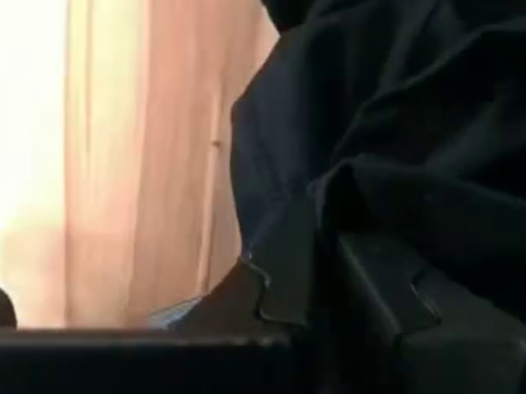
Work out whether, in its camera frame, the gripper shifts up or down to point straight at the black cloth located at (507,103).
up
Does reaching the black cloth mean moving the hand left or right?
right
